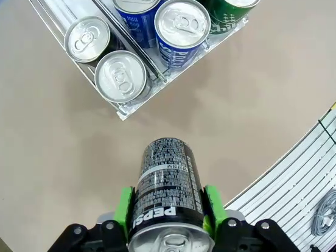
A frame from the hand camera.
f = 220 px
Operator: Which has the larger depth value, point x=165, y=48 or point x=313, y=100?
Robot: point x=313, y=100
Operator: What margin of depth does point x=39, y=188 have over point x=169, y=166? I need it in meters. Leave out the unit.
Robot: 0.204
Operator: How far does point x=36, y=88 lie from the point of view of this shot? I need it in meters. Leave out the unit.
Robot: 0.330
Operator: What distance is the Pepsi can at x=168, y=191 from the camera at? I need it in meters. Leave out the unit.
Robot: 0.121
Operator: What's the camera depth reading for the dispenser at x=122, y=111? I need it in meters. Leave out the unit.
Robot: 0.327
